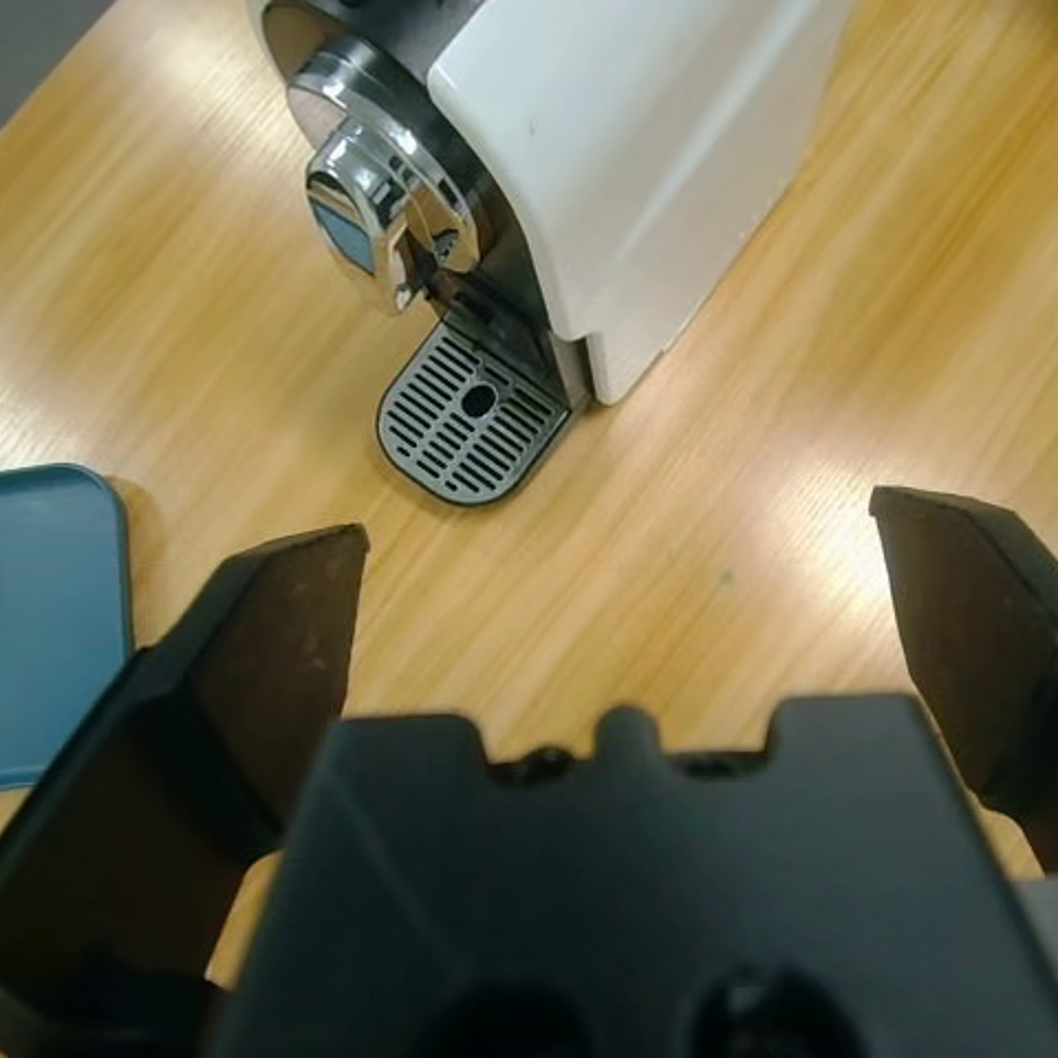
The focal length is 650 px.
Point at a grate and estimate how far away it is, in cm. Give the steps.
Pixel: (468, 428)
Endpoints: (398, 380), (529, 469)
Apparent size = sqrt((529 - 398)^2 + (469 - 380)^2) = 158 px
Real size ≈ 8.3 cm
Depth = focal length * real size / apparent size = 650 * 8.3 / 158 = 34.1 cm
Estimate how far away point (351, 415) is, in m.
0.362
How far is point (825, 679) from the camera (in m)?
0.342
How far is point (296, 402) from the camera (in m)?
0.364
